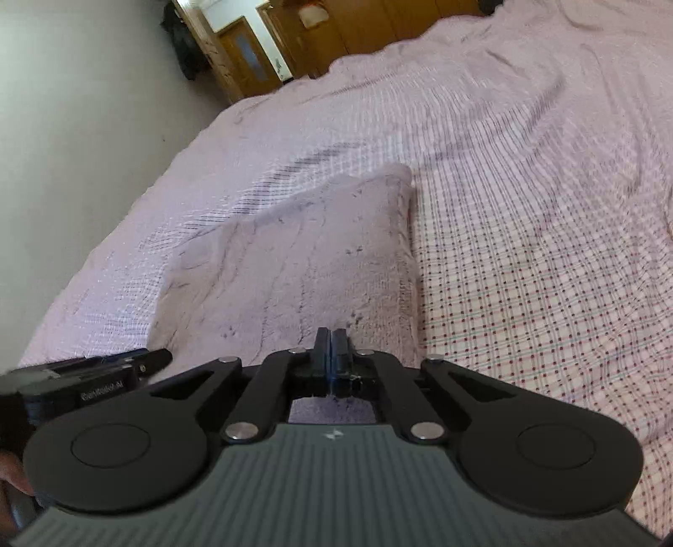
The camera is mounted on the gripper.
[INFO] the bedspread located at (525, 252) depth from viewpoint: 18 cm
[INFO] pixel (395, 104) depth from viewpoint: 45 cm
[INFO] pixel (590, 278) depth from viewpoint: 14 cm
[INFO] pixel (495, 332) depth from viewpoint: 17 cm
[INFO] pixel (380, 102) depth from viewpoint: 50 cm
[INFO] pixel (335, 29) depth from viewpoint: 189 cm
